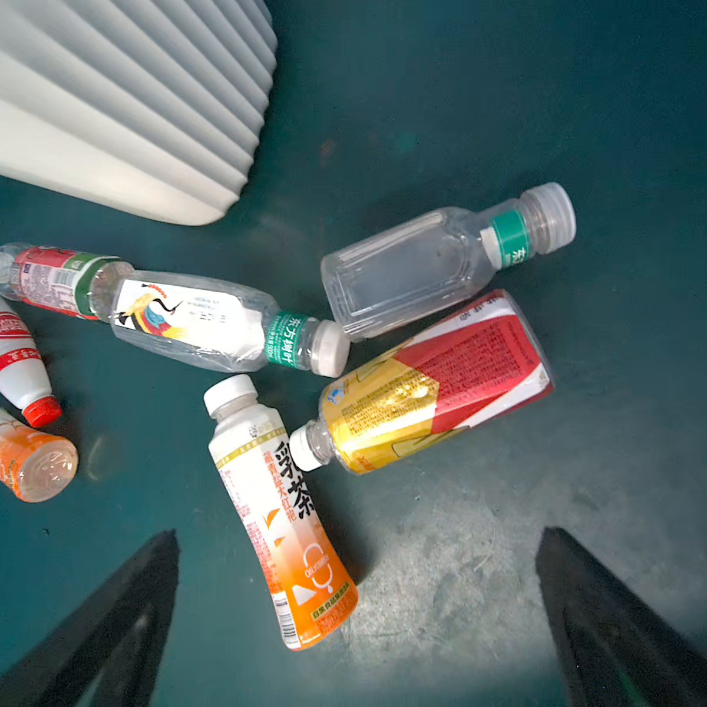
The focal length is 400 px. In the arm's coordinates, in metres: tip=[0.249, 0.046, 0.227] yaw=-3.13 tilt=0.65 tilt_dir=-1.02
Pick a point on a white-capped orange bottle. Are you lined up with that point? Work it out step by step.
White-capped orange bottle: at (314, 595)
Spot straight below the gripper: (441, 433)
Gap right in the picture ≈ -0.089 m
Gap up in the picture ≈ -0.109 m
Picture right, in the arm's axes = (cos(yaw), sin(yaw)) = (cos(-3.13), sin(-3.13)) = (-1.000, -0.012)
Picture up, in the arm's axes = (-sin(yaw), cos(yaw)) = (0.012, -1.000)
Move = gap right · picture right + gap up · picture up = -0.089 · (-1.000, -0.012) + (-0.109) · (0.012, -1.000) = (0.088, 0.110) m
New position = tip + move = (0.249, 0.046) + (0.088, 0.110) = (0.337, 0.156) m
Distance to move = √(0.088² + 0.110²) = 0.141 m
Lined up (within 0.02 m)? 0.141 ≥ 0.02, so no
